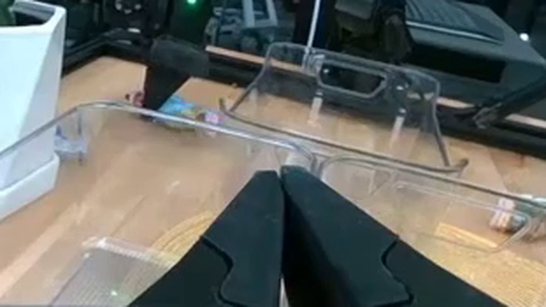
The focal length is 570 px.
What is the depth value of point column 538, row 164? Use meters. Number only.
0.737
Is point column 160, row 183 more remote from the camera than point column 18, row 42? True or false?
True
Estimate, in the real 3D scene, the distance from point column 160, row 183 to point column 171, row 79. Use meters. Number only.
0.137
Work out whether point column 478, row 67 or point column 531, row 86 is the more distant one.
point column 478, row 67
What's the range from the camera to point column 171, row 79? Use meters. Number only.
0.586
How much is the distance from point column 316, row 83 to point column 538, row 164? Use meters. Number only.
0.289
Where along the depth axis is point column 316, row 83, counting from the camera? Use meters. Number only.
0.708
